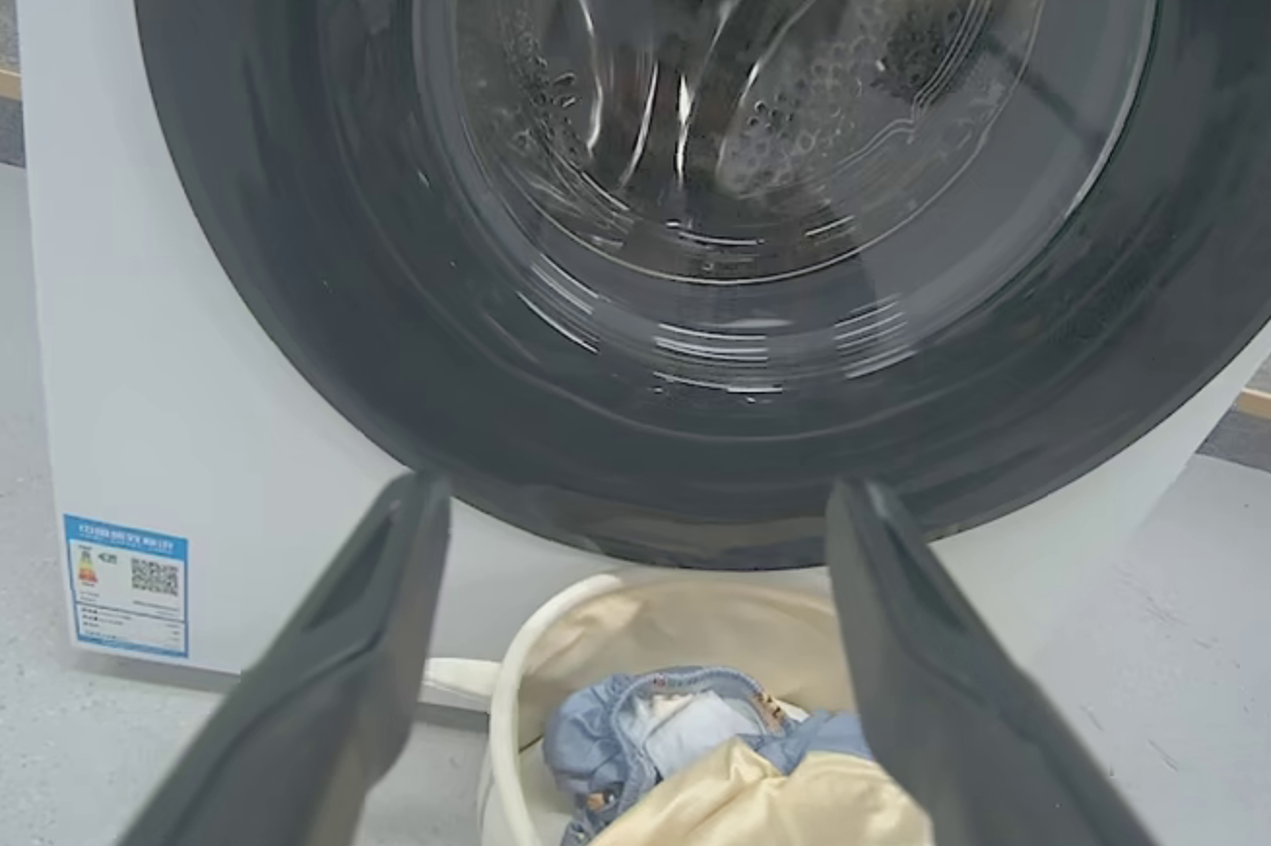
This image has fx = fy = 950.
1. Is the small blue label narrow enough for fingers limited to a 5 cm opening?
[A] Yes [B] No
B
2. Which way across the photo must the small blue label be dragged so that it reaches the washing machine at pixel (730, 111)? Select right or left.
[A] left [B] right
B
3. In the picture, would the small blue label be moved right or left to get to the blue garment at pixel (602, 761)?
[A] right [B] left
A
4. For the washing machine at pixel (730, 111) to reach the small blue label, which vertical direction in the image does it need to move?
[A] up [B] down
B
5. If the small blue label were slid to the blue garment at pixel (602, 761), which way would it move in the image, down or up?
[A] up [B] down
B
